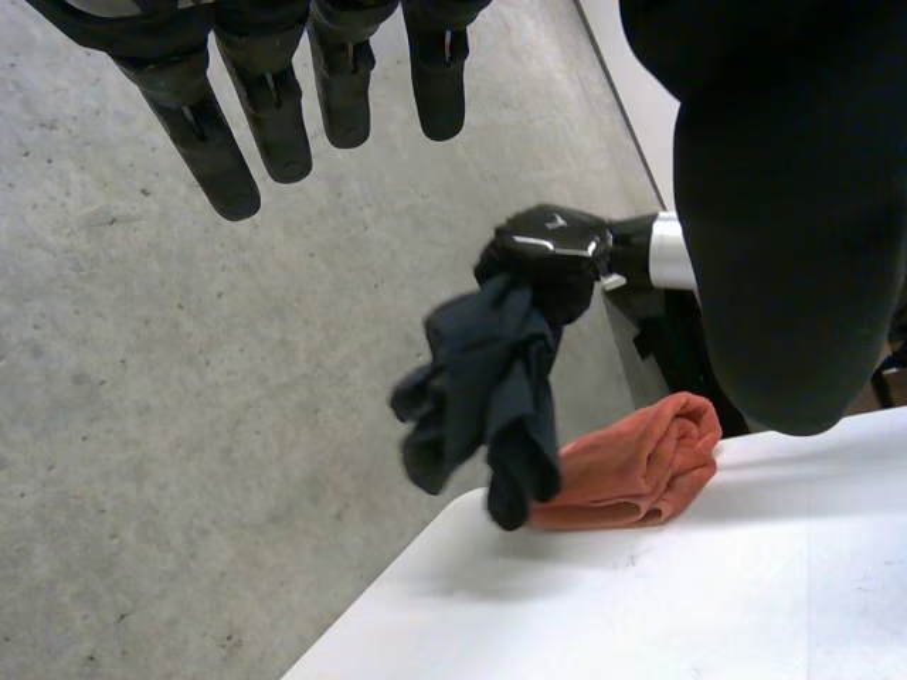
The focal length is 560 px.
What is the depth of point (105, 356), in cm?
60.1
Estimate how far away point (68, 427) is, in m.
0.556
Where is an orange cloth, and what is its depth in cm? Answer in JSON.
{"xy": [631, 469], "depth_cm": 58.0}
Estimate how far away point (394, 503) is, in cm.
85.2
